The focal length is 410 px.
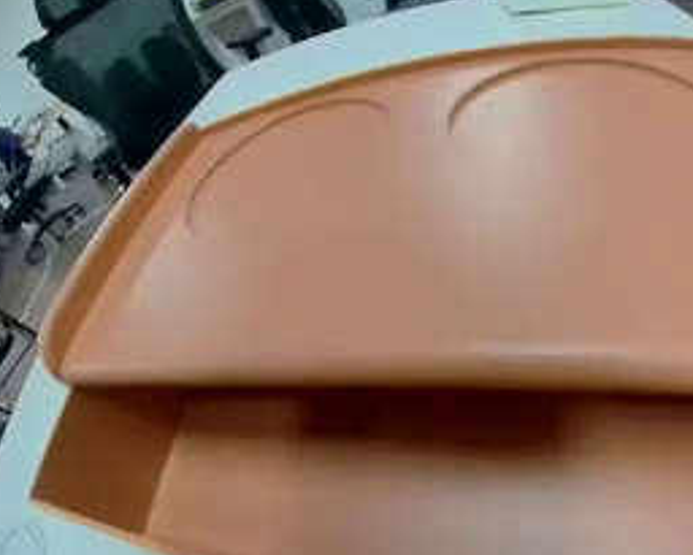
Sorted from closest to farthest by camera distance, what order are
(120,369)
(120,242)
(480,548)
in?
(480,548) → (120,369) → (120,242)

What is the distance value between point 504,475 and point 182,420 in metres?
0.14

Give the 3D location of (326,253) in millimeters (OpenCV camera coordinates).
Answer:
(-5, -6, 106)

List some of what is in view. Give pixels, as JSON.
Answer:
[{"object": "lid", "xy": [526, 204]}]

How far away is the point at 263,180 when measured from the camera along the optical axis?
163 millimetres

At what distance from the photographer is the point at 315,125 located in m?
0.17

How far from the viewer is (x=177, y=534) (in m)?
0.13

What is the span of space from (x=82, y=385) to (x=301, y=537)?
0.329 ft

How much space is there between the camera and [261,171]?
0.17 m

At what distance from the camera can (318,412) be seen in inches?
5.62

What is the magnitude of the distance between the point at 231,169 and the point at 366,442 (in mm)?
125

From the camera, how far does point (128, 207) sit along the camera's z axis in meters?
0.17

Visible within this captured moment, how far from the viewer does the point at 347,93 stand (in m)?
0.17

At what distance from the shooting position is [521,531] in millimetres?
104

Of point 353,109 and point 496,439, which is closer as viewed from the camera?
point 496,439

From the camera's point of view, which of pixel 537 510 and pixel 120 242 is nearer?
pixel 537 510

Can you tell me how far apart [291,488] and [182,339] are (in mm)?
63

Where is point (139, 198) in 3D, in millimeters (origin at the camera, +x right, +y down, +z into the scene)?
(-88, -37, 179)
